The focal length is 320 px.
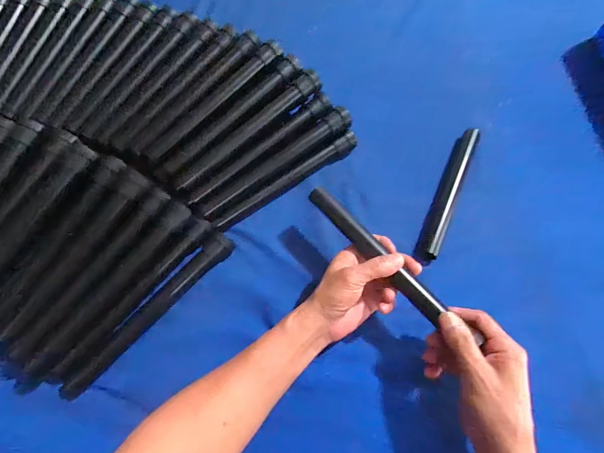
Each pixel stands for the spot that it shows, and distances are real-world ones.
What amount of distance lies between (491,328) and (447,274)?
0.44 m

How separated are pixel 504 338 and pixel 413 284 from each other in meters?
0.10

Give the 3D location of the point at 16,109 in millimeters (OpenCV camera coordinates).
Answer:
(-407, -167, 455)

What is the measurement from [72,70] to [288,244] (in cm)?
41.9

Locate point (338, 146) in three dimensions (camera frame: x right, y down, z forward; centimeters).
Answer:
(5.4, -12.0, 47.6)

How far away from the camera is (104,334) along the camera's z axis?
38.9 cm

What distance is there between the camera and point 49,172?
40.8 cm

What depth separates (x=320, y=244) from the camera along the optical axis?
44.5 cm

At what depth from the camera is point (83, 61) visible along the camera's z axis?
485 mm

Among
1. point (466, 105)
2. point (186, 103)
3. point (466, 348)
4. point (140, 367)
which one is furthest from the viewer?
point (466, 105)

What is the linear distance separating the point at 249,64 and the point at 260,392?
43.4cm

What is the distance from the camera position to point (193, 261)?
428mm

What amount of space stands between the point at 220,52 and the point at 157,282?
1.125 ft

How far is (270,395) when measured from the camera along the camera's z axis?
0.34m

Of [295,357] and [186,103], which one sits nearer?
[295,357]

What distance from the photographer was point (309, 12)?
601 mm

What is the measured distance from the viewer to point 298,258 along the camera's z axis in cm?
43.5

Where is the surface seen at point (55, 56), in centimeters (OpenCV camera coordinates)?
(-37.5, -25.9, 48.6)

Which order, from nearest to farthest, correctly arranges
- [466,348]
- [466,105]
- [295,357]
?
[466,348]
[295,357]
[466,105]

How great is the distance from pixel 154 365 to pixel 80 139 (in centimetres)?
31.3

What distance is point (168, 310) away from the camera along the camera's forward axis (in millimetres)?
414

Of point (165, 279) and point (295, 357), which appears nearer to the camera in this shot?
point (295, 357)

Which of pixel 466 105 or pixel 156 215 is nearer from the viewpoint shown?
pixel 156 215
